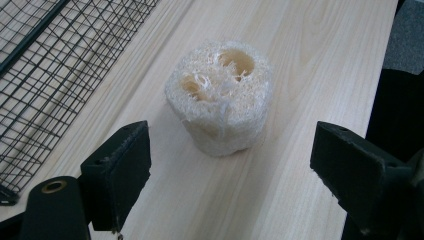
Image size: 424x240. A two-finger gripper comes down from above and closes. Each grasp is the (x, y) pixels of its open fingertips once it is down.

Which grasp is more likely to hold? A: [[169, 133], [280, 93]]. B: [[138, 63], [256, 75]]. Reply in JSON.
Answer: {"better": "A", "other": "finger_hits_object"}

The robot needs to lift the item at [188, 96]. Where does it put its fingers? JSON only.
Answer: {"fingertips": [[154, 97], [283, 92]]}

